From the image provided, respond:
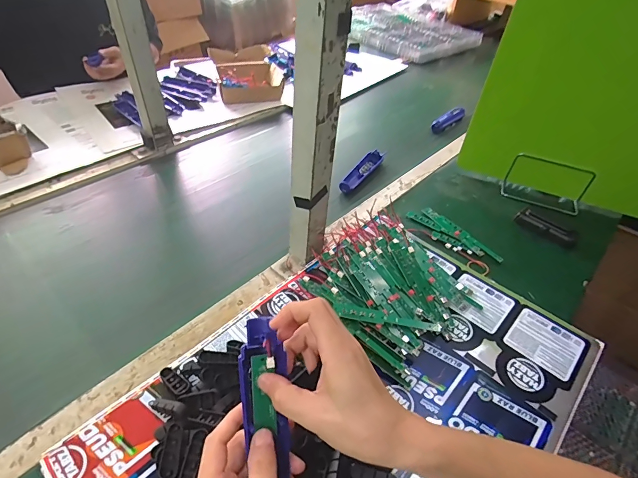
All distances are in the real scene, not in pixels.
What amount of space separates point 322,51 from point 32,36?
1084 millimetres

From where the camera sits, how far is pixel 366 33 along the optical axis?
1.545 meters

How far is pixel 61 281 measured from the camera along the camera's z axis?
554 millimetres

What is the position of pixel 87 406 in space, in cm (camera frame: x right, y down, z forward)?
(-26.3, 19.0, 41.4)

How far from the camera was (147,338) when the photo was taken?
531mm

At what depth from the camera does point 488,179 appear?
2.695 ft

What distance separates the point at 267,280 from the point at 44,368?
0.309 m

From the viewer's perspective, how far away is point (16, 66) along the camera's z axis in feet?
3.378

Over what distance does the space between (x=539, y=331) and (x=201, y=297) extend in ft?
1.673

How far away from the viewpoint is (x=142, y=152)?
0.795m

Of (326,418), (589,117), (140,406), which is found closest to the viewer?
(326,418)

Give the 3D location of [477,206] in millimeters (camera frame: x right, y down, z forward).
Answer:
(318, -65, 732)

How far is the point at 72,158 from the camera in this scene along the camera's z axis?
75.7 cm

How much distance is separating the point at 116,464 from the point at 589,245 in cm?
77.4

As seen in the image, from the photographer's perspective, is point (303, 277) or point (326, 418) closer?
point (326, 418)

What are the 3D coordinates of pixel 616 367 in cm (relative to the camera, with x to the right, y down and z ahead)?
(71.3, 30.9, 87.4)

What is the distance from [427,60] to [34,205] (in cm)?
138.2

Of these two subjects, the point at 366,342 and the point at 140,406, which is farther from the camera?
the point at 366,342

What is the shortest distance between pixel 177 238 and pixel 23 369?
282 millimetres

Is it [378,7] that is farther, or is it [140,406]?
[378,7]

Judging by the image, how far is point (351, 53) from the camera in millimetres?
1471

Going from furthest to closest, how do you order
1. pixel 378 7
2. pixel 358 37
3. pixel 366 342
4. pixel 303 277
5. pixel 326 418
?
pixel 378 7, pixel 358 37, pixel 303 277, pixel 366 342, pixel 326 418

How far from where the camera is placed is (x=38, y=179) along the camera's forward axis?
27.60 inches
